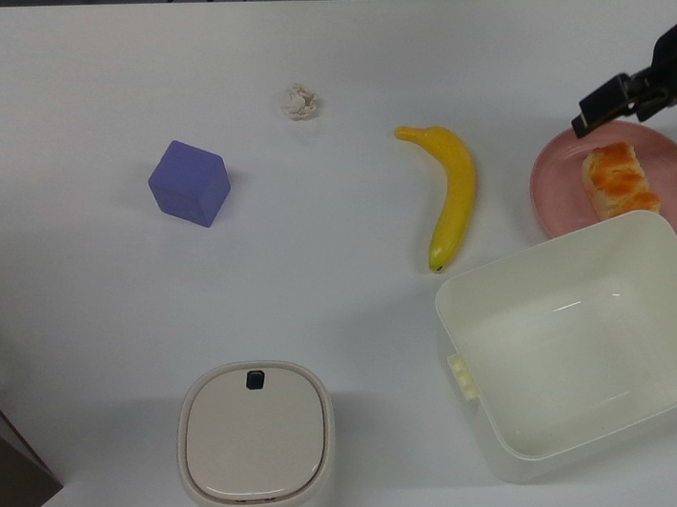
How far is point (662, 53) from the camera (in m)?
0.80
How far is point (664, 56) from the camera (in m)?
0.80
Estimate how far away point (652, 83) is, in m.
0.82
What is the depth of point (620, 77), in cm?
81.5
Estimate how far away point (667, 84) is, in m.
0.81
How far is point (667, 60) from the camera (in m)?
0.80
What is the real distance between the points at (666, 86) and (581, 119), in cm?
10.2
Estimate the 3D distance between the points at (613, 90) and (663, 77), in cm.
4.6
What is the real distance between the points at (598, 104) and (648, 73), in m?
0.06
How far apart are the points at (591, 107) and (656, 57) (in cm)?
7.7
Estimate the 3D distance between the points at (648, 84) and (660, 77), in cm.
1.5
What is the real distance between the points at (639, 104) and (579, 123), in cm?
6.6
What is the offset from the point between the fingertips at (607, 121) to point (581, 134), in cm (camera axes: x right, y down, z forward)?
-3.5, 2.1, -2.9
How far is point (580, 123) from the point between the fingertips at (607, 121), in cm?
5.8
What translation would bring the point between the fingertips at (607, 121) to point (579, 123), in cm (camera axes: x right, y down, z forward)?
-4.0, 1.1, -4.2
